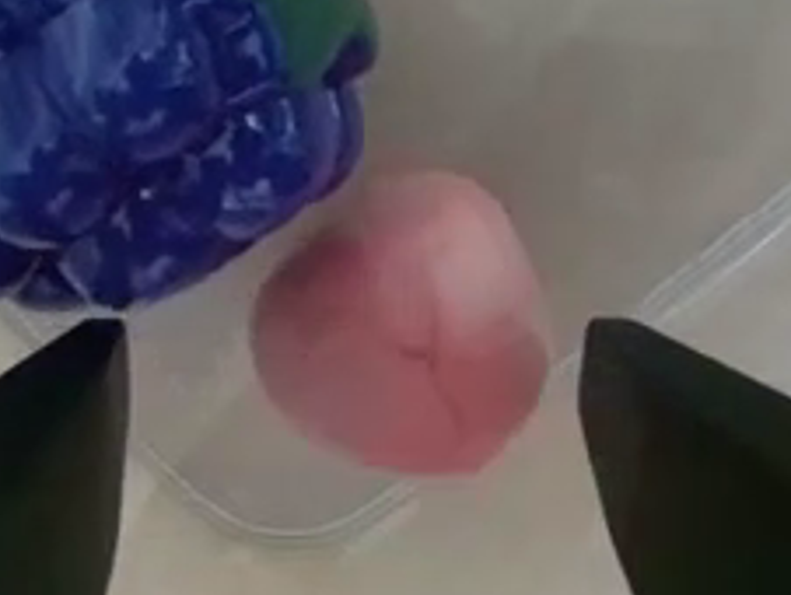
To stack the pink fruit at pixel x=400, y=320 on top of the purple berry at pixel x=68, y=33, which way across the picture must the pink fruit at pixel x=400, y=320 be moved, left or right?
left
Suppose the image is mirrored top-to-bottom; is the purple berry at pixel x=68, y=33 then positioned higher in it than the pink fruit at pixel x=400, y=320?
no
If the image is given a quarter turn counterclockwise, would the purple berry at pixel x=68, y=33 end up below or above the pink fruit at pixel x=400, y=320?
below
